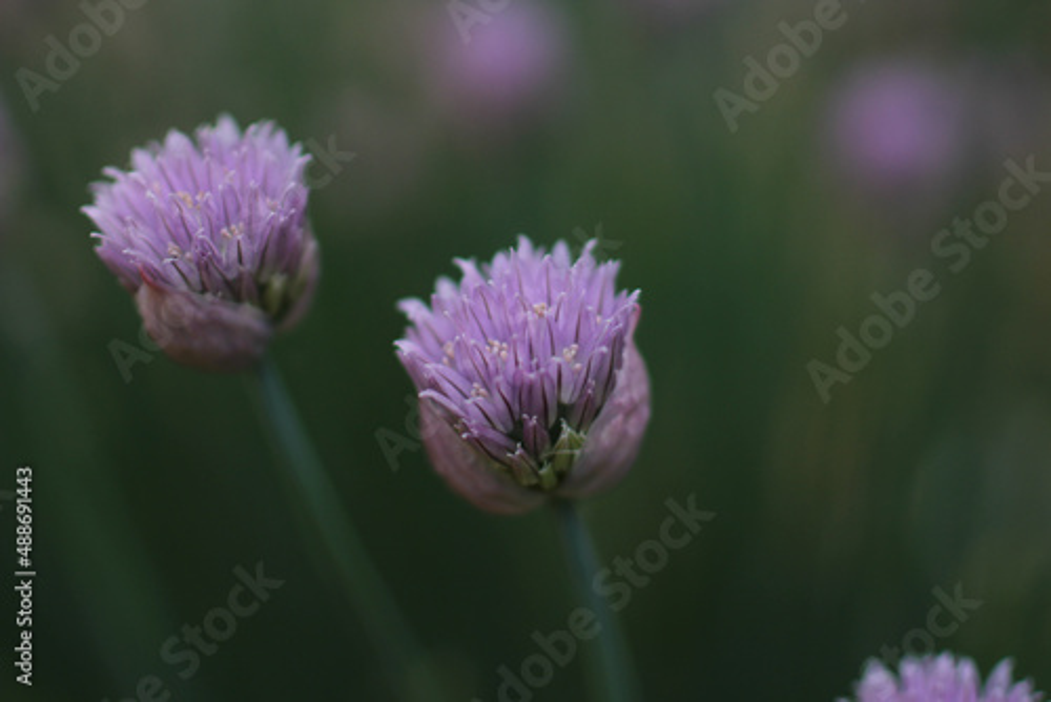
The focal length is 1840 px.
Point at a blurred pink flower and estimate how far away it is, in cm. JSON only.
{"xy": [898, 127], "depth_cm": 29.8}
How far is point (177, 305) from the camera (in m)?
0.20
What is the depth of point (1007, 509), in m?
0.26
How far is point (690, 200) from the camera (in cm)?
32.7
